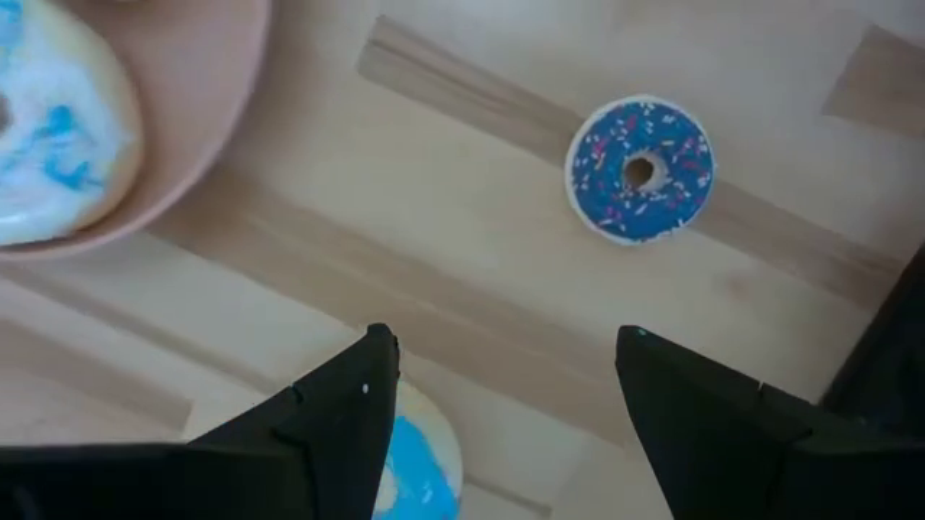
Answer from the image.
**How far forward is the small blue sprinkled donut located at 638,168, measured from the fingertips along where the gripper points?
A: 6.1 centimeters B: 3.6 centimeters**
A

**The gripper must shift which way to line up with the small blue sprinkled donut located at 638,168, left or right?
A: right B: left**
A

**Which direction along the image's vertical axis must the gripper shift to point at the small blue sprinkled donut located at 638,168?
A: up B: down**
A

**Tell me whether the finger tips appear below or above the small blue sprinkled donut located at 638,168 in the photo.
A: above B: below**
B

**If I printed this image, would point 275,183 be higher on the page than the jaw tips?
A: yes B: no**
A

